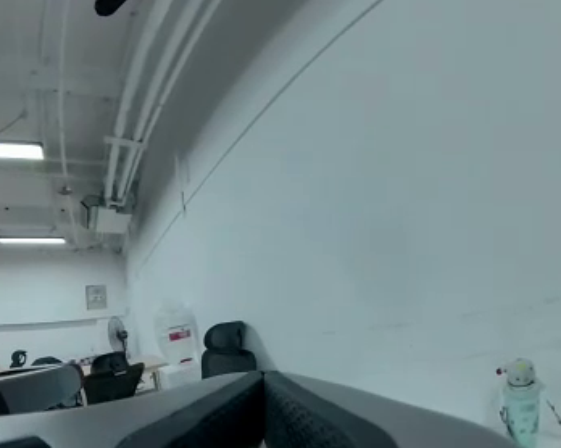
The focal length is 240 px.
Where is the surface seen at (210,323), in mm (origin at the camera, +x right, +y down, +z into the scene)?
(-492, 697, 1575)

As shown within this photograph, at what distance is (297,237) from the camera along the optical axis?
1.005 metres

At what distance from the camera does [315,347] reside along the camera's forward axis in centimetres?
88.6

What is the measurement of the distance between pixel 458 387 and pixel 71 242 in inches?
234.28

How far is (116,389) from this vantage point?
4.538ft

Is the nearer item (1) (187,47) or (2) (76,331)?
(1) (187,47)

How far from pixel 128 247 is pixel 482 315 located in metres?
5.334

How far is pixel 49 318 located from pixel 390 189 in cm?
607.2

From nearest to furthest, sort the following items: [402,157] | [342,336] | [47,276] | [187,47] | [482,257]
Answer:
[482,257]
[402,157]
[342,336]
[187,47]
[47,276]

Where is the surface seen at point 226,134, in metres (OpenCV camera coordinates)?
(-0.341, -0.582, 1.512)

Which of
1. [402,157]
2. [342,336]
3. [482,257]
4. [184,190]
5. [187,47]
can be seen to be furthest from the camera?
[184,190]

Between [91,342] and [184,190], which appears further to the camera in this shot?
[91,342]

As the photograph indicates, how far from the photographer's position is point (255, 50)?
132.4cm

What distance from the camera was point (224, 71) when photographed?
1596mm

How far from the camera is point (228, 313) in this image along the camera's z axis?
1.397 meters

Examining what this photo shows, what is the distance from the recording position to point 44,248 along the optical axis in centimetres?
381.0

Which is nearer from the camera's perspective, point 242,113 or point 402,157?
point 402,157

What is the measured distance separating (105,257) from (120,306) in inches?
46.29

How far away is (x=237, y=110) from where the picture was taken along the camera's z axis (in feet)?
4.678

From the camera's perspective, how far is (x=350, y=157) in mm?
833

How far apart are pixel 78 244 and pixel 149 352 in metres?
2.801

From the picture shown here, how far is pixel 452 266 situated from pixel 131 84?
1.999 metres

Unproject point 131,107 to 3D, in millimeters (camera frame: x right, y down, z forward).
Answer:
(-1112, -918, 1588)
